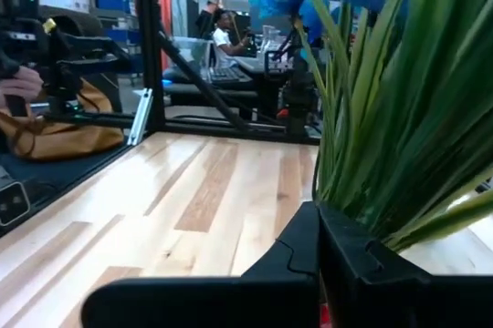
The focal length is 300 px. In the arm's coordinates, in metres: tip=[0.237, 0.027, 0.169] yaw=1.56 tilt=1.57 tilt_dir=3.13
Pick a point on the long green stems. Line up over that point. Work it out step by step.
Long green stems: at (423, 128)
Where the gripper would land: below the image
Gap right in the image ≈ 0.031 m
Gap up in the image ≈ 0.000 m
Image right, in the arm's axes = (cos(yaw), sin(yaw)) = (cos(1.56), sin(1.56)) = (0.011, 1.000)
Image up, in the arm's axes = (-sin(yaw), cos(yaw)) = (-1.000, 0.011)
Move = gap right × image right + gap up × image up = 0.031 × (0.011, 1.000) + 0.000 × (-1.000, 0.011) = (0.000, 0.031) m
Target = tip + move = (0.237, 0.027) + (0.000, 0.031) = (0.237, 0.058) m
Length of the move = √(0.000² + 0.031²) = 0.031 m
Lined up already (within 0.02 m)? 0.031 ≥ 0.02, so no
